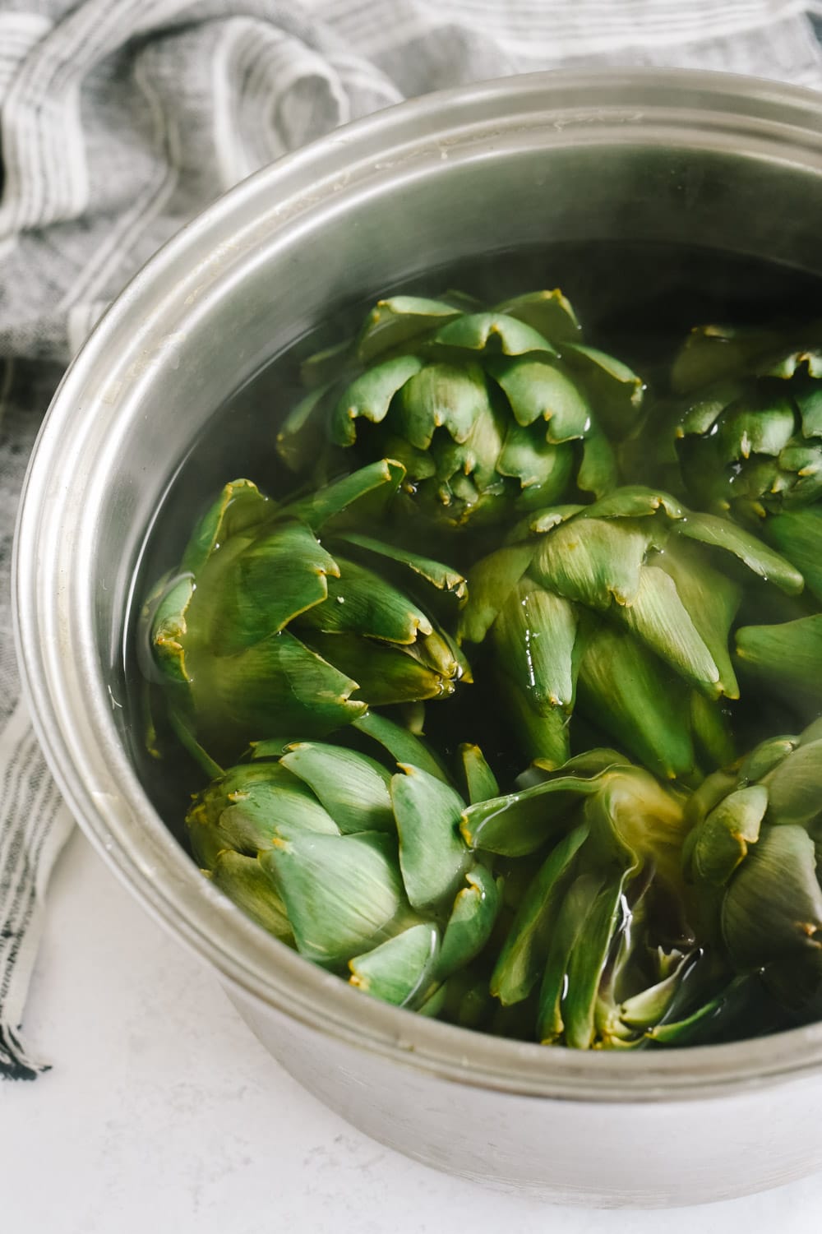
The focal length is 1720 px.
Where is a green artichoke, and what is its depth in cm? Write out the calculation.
Position in the image: (470, 405)
Endpoints: (300, 403), (636, 410)
Size in pixels = √((636 − 300)² + (410 − 403)²) = 336 px
Real size ≈ 9.6 cm
Distance from the camera = focal length × real size / size in pixels = 1720 × 9.6 / 336 = 49.1 cm
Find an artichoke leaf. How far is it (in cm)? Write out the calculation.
Position in the image: (534, 923)
Endpoints: (502, 1004), (575, 827)
Size in pixels = √((575 − 502)² + (1004 − 827)²) = 191 px
Real size ≈ 4.7 cm
Distance from the camera = focal length × real size / size in pixels = 1720 × 4.7 / 191 = 42.3 cm
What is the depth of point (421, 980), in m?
0.422
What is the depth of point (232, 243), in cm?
49.2
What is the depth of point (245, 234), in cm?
49.3
